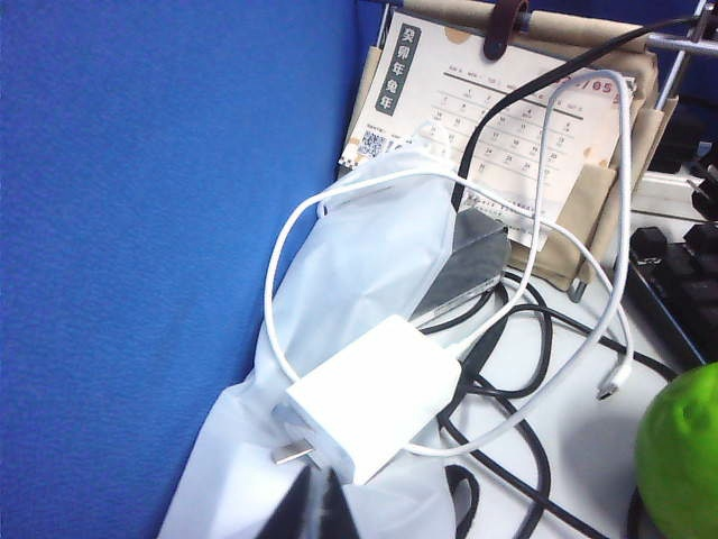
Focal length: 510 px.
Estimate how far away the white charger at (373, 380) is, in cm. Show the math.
Physical size ~ 4.8 cm
Edge pixels: (347, 347), (416, 434)
Size in the image = sqrt((416 - 347)**2 + (434 - 347)**2) = 111 px
Depth = focal length * physical size / size in the image = 510 * 4.8 / 111 = 22.1 cm
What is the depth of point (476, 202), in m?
0.341
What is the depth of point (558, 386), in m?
0.274
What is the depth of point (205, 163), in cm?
19.9
